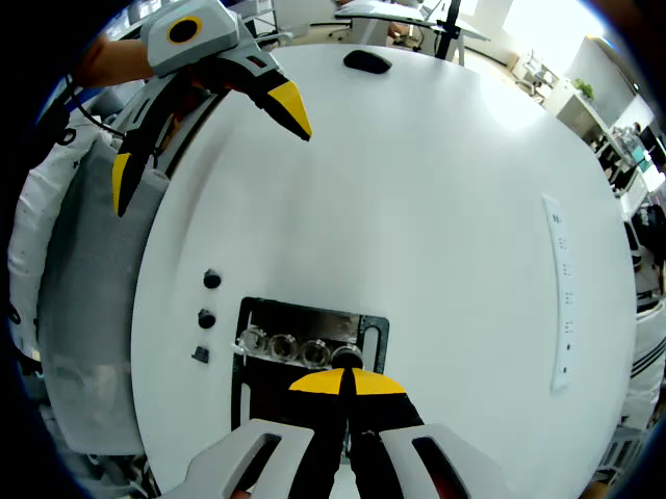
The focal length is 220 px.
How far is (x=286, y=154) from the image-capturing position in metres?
0.238

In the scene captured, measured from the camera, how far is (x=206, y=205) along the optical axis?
22.1 centimetres

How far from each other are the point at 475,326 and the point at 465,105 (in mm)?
379

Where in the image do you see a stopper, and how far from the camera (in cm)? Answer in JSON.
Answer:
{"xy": [348, 360], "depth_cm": 12.4}

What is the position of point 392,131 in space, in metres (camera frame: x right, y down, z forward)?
(0.065, -0.180, 0.249)

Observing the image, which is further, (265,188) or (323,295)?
(265,188)

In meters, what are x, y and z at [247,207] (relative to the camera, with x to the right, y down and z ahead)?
(-0.106, -0.065, 0.219)

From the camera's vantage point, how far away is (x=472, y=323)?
190 millimetres

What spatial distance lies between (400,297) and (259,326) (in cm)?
12.3

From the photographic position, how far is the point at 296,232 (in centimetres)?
21.2

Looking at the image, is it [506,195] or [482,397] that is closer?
[482,397]

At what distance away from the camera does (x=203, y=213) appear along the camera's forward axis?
0.219 m

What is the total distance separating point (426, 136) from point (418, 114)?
0.053 meters

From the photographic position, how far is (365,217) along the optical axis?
0.710 ft

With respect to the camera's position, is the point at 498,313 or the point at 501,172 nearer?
the point at 498,313

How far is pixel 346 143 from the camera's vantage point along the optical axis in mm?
242

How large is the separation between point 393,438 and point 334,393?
3.4 cm

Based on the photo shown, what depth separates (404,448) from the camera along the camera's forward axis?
4.7 centimetres
